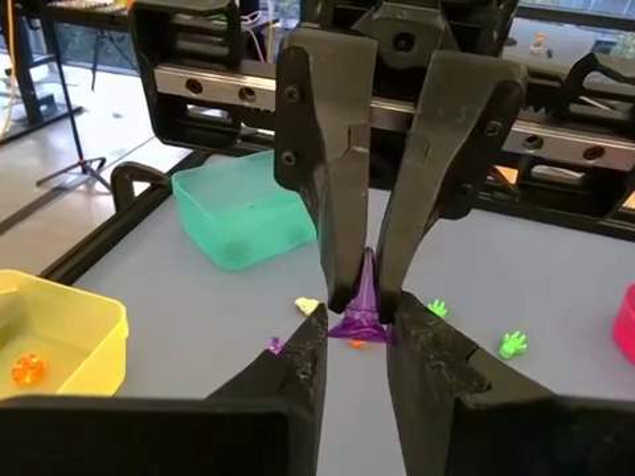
the spot at pixel (511, 202) depth value (centimeters): 62
point-to-point distance the spot at pixel (511, 202)–the spot at pixel (289, 151) (centimeters): 54
closer to viewer the spot at pixel (5, 421) vs the spot at pixel (371, 401): spot at pixel (5, 421)
Euclidean distance the spot at pixel (5, 421) to the spot at pixel (287, 266) (centimeters): 44
farther from lens, the spot at pixel (52, 386) or the spot at pixel (289, 151): spot at pixel (52, 386)
